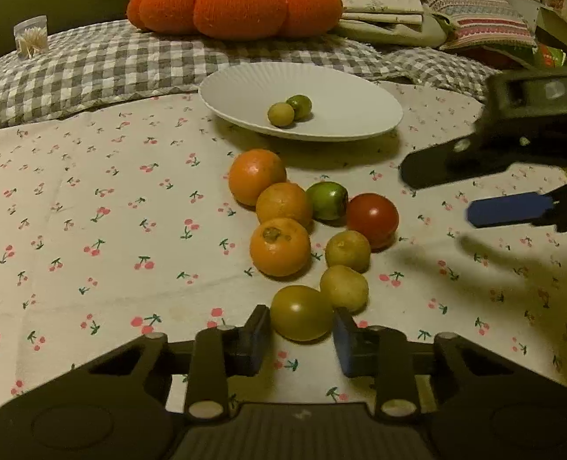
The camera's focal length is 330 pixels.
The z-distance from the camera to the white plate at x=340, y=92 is 37 cm.
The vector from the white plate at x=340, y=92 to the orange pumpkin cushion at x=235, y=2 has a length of 18 cm.
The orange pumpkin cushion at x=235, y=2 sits 35 cm from the camera.
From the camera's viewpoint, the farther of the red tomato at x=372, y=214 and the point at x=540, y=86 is the red tomato at x=372, y=214.
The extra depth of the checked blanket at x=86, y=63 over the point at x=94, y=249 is 14 cm.
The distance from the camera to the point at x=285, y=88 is 37 cm.
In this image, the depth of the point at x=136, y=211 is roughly 22 cm.
